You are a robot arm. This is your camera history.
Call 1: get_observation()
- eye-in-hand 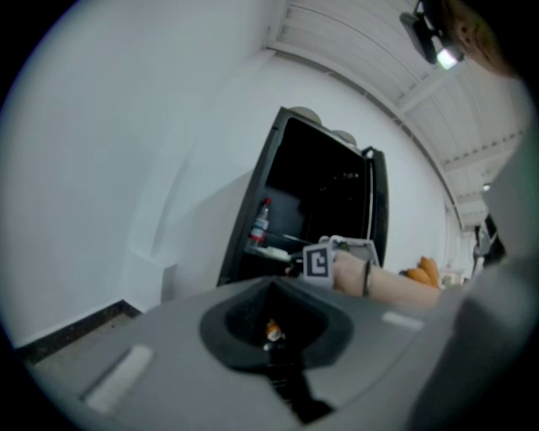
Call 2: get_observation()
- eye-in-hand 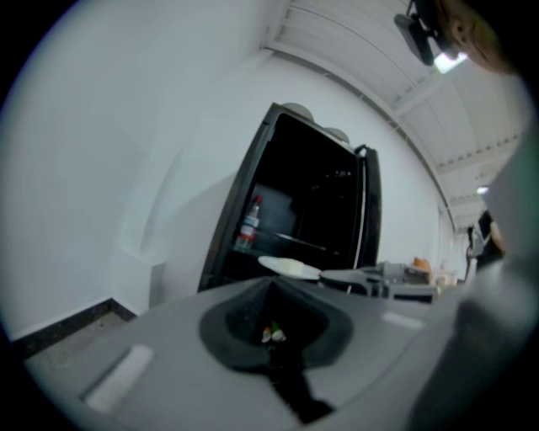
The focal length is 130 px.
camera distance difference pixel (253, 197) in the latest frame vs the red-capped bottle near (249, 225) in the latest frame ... 8 cm
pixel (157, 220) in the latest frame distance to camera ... 50 cm
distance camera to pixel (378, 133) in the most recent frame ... 107 cm
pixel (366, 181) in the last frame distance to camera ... 35 cm
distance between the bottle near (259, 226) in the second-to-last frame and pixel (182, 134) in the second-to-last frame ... 67 cm
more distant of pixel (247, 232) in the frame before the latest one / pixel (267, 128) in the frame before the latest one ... Pixel (267, 128) in the frame before the latest one
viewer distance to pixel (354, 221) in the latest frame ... 34 cm
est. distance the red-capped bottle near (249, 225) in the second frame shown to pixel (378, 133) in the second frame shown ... 178 cm
